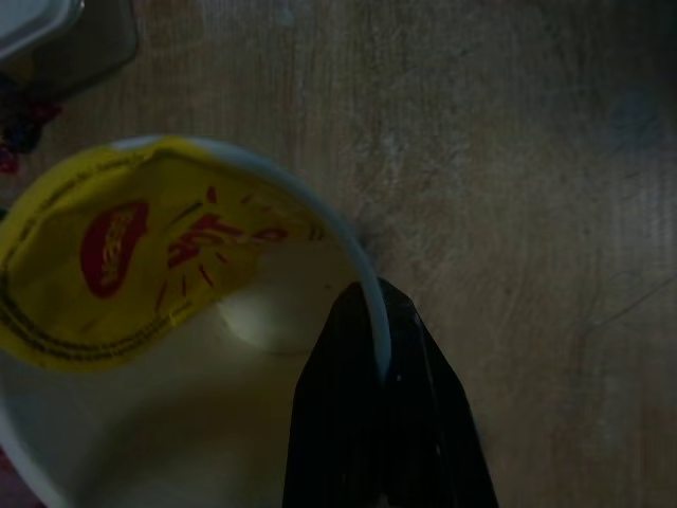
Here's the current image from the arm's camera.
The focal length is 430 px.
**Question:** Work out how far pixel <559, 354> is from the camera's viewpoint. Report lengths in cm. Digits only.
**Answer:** 17.3

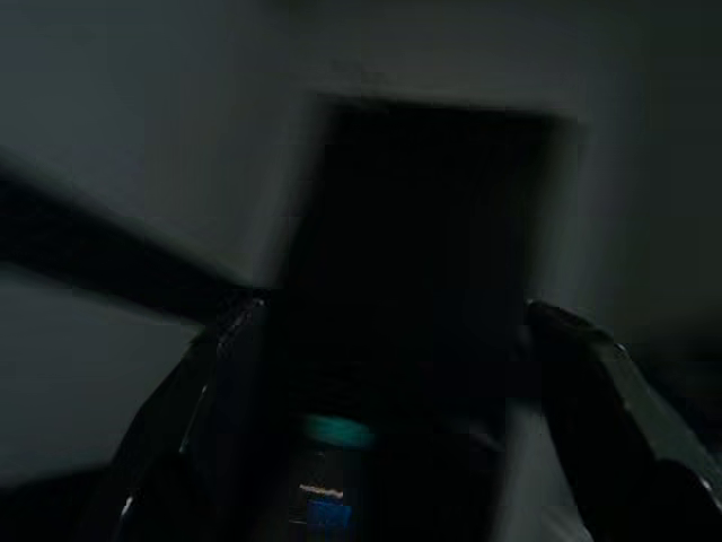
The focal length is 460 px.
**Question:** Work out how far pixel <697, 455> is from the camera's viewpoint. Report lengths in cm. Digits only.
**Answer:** 6.5

